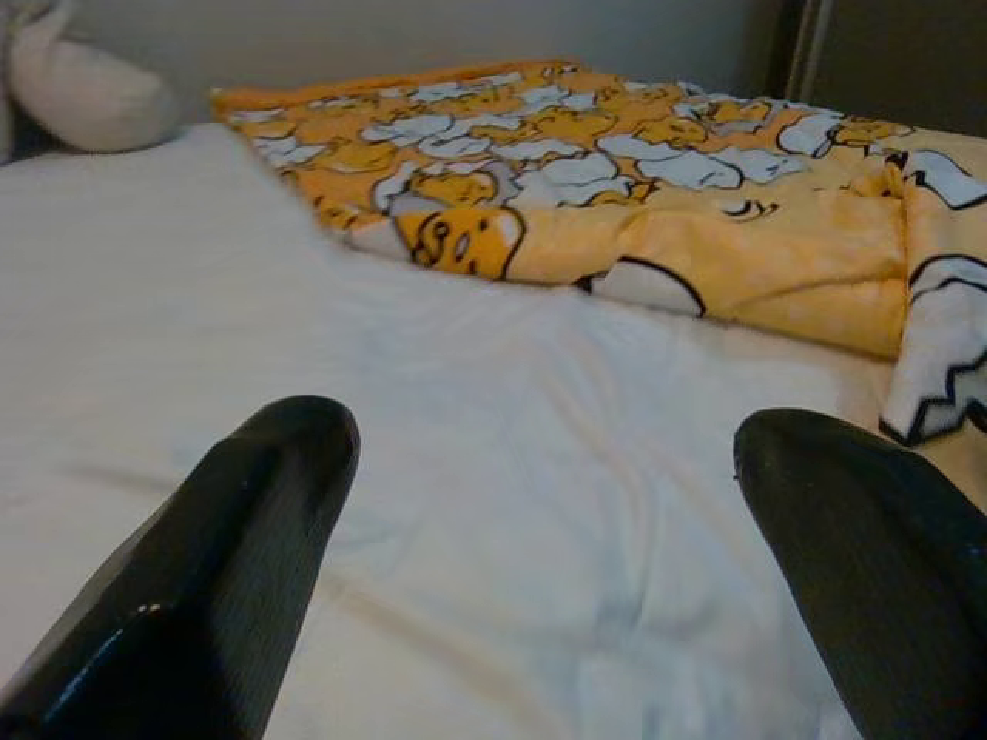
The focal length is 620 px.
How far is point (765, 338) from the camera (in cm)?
43.3
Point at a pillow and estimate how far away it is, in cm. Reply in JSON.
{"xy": [97, 100], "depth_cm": 85.4}
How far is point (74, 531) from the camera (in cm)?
31.0
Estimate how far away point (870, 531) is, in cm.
7.0
